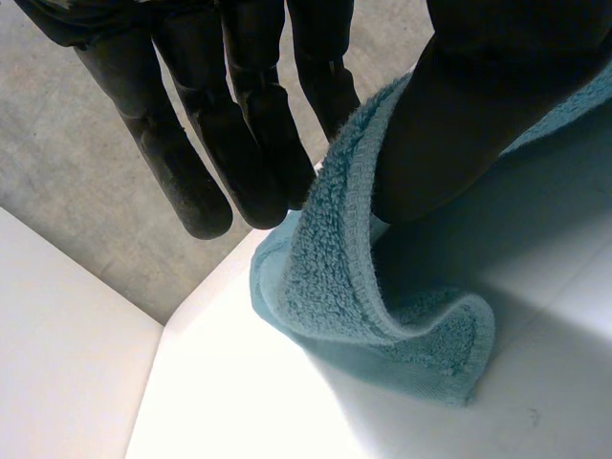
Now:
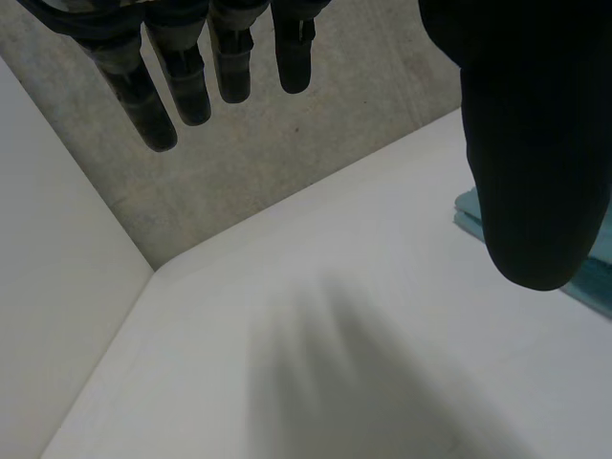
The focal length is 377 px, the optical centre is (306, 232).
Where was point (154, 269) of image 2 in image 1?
[163, 324]
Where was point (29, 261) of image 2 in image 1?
[24, 358]
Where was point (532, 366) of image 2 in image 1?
[590, 297]
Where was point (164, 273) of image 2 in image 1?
[174, 325]
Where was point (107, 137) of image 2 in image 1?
[73, 207]
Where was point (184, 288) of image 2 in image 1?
[195, 333]
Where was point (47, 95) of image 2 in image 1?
out of view
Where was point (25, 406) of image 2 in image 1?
out of view
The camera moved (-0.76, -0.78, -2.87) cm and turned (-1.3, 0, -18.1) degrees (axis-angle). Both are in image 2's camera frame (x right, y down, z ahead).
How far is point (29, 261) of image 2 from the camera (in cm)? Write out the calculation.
Same point in image 1: (24, 358)
Lens distortion: small
Without the rotation = (24, 358) rotated by (1.3, 0, 18.1) degrees = (2, 256)
Disparity in x = 2 - 29 = -27 px
Pixels from centre = 2 - 306 = -304 px
Depth = (focal length * move right - pixels from centre * move ahead) / disparity = (377 * (-0.76) - (-304) * (-2.87)) / (-27) = (-286.52 - 872.48) / (-27) = -1159 / (-27) = 42.9 cm
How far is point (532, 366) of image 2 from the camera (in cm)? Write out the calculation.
Same point in image 1: (590, 297)
Lens distortion: small
Without the rotation = (590, 297) rotated by (1.3, 0, 18.1) degrees = (556, 373)
Disparity in x = 556 - 532 = 24 px
Pixels from centre = 556 - 306 = 250 px
Depth = (focal length * move right - pixels from centre * move ahead) / disparity = (377 * (-0.76) - 250 * (-2.87)) / 24 = (-286.52 - (-717.5)) / 24 = 430.98 / 24 = 18.0 cm
